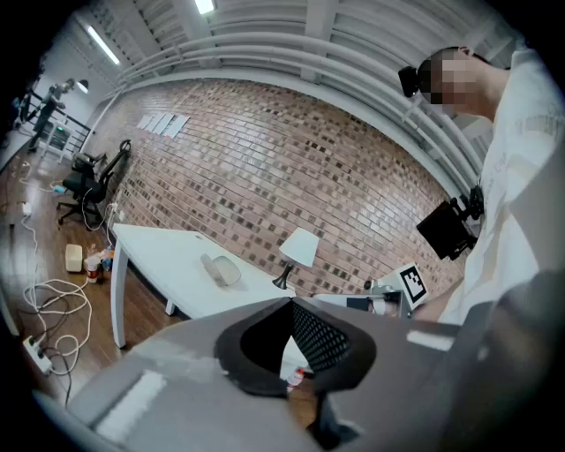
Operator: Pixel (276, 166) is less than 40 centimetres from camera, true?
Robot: no
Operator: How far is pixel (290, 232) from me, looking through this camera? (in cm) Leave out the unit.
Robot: 87.7
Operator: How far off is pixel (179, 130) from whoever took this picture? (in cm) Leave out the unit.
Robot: 89.1
